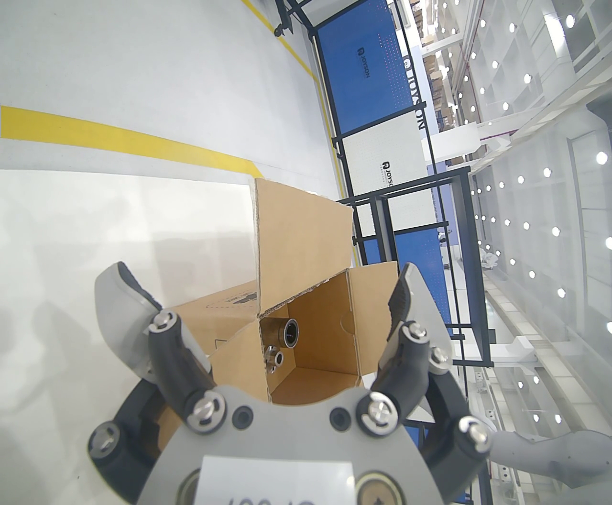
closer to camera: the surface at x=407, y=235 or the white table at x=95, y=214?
The white table at x=95, y=214.
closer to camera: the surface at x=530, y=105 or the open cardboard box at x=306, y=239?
The open cardboard box at x=306, y=239.
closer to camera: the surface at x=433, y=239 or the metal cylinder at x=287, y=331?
The metal cylinder at x=287, y=331.
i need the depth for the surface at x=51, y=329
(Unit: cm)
About 19.6cm.
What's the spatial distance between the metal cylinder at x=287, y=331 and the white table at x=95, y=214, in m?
About 0.314m.
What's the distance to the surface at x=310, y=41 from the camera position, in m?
About 2.968m.
